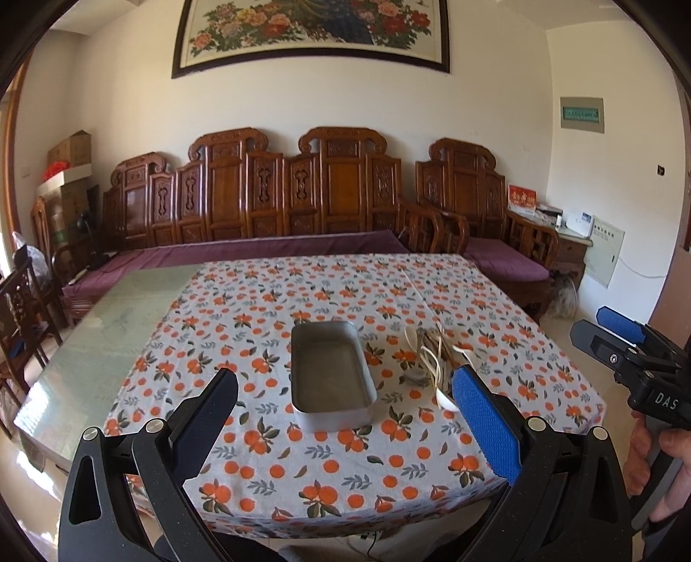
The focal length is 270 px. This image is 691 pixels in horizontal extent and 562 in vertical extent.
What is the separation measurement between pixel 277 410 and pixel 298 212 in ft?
4.23

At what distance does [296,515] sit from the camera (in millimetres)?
239

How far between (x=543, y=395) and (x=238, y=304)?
741mm

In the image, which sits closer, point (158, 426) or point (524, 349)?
point (158, 426)

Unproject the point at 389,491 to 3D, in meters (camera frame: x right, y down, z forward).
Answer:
(0.058, 0.256, 0.272)

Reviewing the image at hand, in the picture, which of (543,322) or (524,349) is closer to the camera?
(524,349)

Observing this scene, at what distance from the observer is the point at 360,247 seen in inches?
51.99

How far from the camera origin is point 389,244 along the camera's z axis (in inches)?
54.03

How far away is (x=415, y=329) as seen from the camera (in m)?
0.56

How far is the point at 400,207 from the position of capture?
148.5 centimetres

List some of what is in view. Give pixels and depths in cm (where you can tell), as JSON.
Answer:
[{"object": "glass-topped table", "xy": [108, 328]}, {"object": "tablecloth", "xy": [388, 294], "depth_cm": 71.4}, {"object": "empty grey metal tray", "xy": [330, 371], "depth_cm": 46.6}]

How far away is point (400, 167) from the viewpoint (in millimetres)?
1462

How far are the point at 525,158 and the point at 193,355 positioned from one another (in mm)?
2319

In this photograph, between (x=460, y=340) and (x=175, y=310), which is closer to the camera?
(x=460, y=340)

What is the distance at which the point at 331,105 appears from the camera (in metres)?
1.30

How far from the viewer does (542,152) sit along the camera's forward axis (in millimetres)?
1480

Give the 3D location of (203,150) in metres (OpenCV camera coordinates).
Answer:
(-0.871, -0.882, 1.292)

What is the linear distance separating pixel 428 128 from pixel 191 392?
179.3 cm
